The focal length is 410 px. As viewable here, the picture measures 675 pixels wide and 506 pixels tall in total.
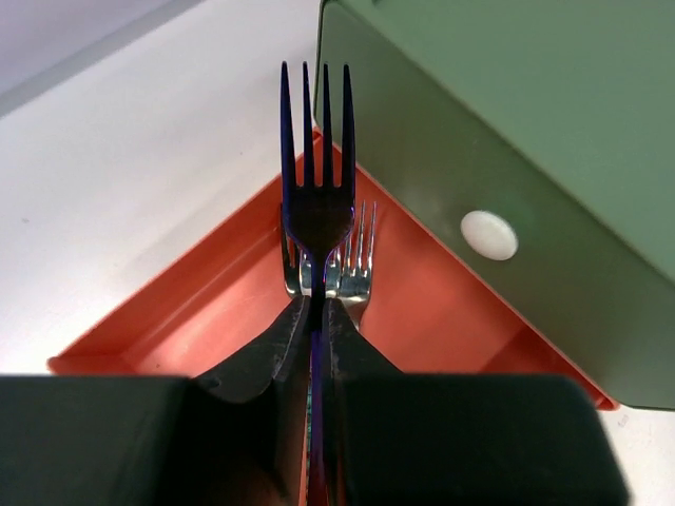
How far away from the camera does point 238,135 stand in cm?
35.2

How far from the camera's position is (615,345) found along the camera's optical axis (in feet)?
0.470

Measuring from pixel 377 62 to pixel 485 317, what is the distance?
0.168 m

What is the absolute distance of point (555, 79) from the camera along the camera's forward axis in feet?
0.423

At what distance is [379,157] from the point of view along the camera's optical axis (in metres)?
0.169

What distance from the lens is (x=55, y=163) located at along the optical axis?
12.80 inches

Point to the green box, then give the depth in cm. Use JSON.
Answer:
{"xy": [527, 127], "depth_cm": 12.1}

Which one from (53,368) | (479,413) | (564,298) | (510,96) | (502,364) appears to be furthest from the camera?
(502,364)

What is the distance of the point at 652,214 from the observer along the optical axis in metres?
0.116

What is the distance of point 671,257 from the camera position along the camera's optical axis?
11.2cm

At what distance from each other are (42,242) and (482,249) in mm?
314

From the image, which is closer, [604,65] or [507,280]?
[604,65]

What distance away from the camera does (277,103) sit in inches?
14.41

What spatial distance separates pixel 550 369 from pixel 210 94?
1.107 feet

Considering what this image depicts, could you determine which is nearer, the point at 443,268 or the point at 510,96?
the point at 510,96

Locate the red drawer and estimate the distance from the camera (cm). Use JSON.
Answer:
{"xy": [200, 306], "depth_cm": 24.1}

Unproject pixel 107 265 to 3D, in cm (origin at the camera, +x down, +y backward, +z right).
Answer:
(0.4, -30.5, -16.9)

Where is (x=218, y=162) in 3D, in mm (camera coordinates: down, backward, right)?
(-80, -342, -95)

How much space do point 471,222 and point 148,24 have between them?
387mm

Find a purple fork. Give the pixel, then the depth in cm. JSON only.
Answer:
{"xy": [316, 206], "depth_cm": 13.2}
